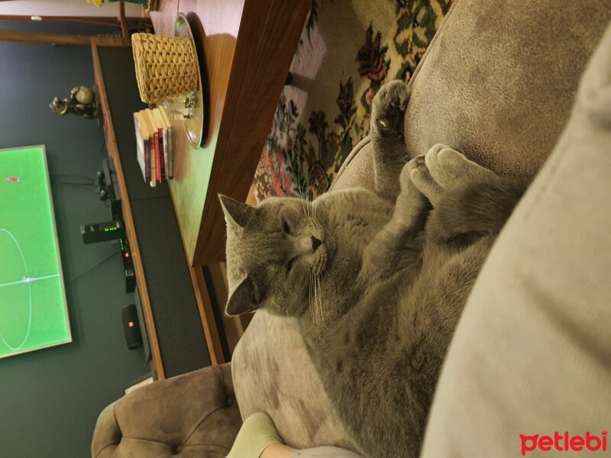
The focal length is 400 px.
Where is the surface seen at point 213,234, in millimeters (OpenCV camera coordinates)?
(-436, 27, 1884)

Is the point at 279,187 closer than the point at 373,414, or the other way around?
the point at 373,414

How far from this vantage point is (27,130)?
3.23 meters

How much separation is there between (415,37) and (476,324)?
1.15 meters

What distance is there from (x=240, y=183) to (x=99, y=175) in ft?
6.60

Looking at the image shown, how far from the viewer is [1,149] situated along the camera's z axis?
9.95 ft

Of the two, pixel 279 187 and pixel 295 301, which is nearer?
pixel 295 301

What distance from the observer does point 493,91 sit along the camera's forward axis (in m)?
0.59

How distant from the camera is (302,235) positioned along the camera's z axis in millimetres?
960

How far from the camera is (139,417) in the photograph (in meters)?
1.57

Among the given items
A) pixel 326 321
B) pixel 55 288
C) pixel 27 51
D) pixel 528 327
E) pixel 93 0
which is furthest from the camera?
pixel 27 51

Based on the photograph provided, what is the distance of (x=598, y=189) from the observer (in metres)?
0.28

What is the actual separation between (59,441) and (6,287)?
105 centimetres

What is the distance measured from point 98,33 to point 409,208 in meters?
3.58

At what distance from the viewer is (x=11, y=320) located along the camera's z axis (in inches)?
102

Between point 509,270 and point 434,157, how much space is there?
1.32 ft

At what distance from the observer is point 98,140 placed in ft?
11.2

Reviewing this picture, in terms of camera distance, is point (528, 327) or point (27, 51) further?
point (27, 51)

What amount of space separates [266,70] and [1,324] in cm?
251

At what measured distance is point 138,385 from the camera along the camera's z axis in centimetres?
234

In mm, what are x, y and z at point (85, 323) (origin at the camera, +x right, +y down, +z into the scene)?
(-1538, 658, 2777)

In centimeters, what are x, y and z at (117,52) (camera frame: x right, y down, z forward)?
(-134, -127, 285)

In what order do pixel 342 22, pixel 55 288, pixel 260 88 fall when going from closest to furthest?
pixel 260 88 < pixel 342 22 < pixel 55 288
